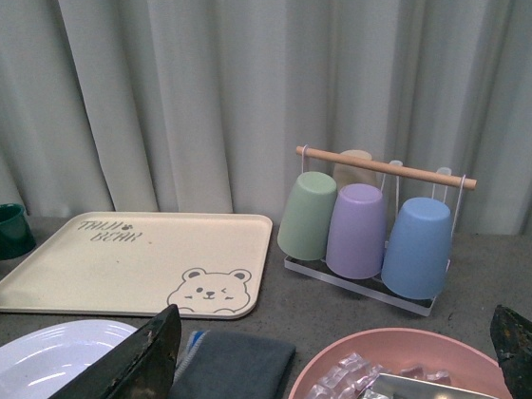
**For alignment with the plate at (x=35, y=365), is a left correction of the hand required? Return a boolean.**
True

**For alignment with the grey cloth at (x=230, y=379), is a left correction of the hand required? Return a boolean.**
True

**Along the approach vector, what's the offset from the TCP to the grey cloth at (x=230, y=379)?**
Still 19 cm.

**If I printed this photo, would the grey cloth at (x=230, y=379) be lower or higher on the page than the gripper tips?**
The grey cloth at (x=230, y=379) is lower in the photo.

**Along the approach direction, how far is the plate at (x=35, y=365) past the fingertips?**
Around 21 cm to go.

